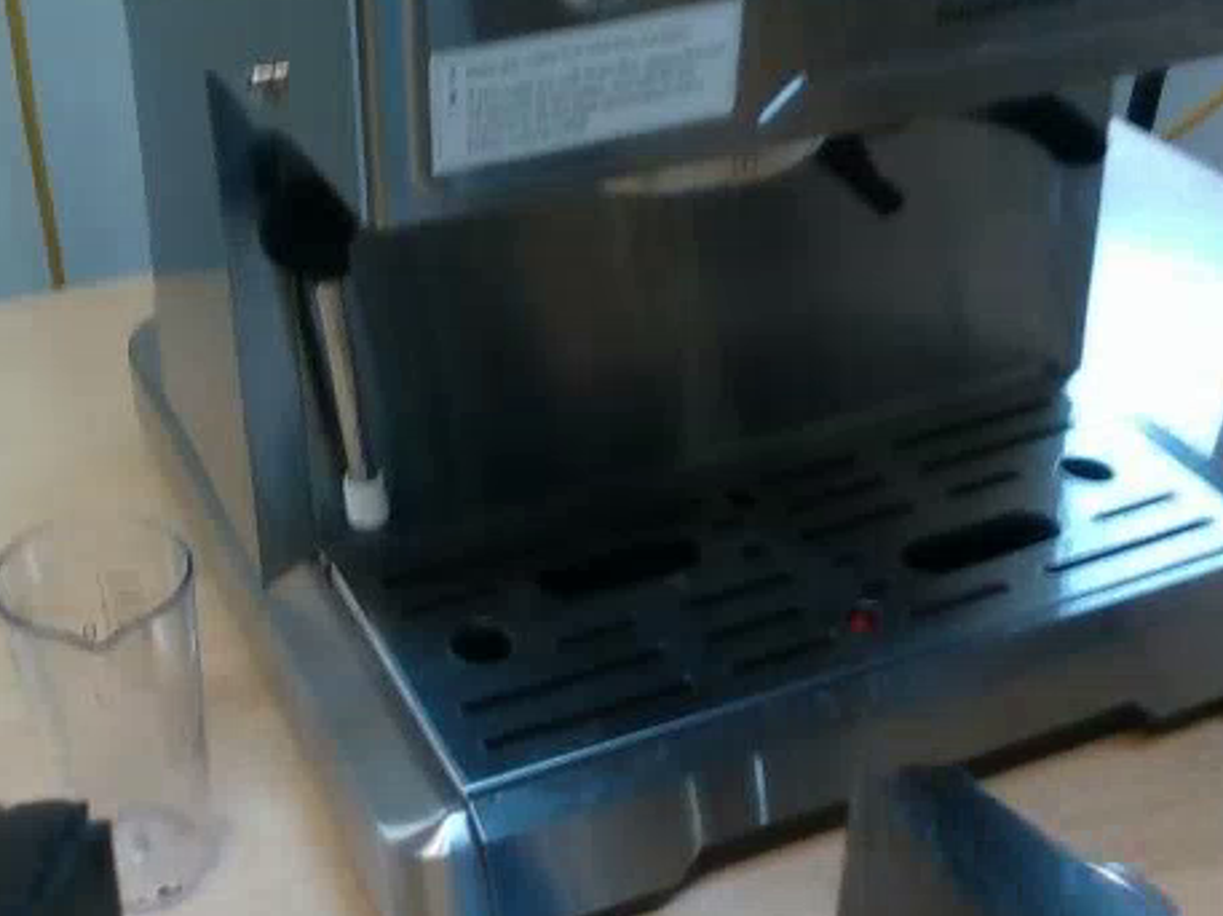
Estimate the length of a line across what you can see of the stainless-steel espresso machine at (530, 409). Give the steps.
Physical size ~ 33.9 cm
Edges: (143, 409), (1077, 409)
Size in the image = 1077 - 143 = 934 px
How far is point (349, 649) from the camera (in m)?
0.485
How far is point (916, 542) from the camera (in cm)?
52.1
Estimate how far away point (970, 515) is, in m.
0.530
